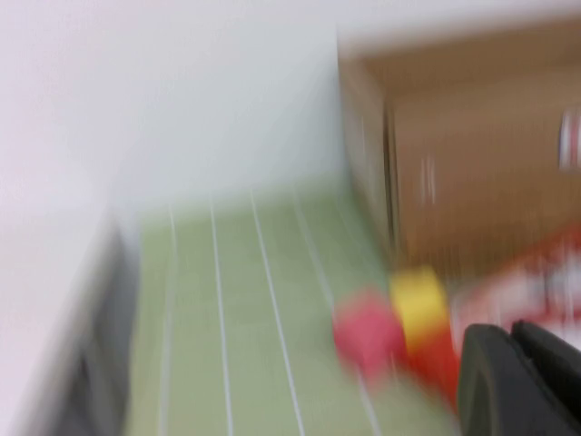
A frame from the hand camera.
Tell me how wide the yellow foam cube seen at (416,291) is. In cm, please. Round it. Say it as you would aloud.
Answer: Four centimetres.
